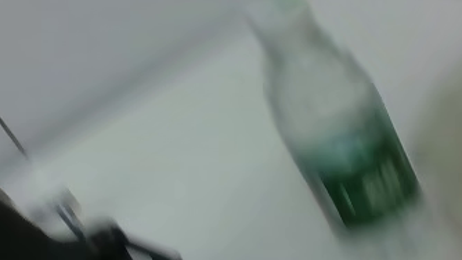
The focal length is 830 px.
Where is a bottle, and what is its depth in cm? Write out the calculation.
Position in the image: (327, 107)
Edge pixels: (285, 141), (378, 95)
Span in pixels = sqrt((378 - 285)**2 + (141 - 95)**2) = 104 px
Actual span ~ 5.7 cm
Depth = focal length * actual span / span in pixels = 830 * 5.7 / 104 = 45.5 cm
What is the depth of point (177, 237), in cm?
62.2
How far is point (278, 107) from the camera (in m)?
0.458
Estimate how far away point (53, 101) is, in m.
0.894
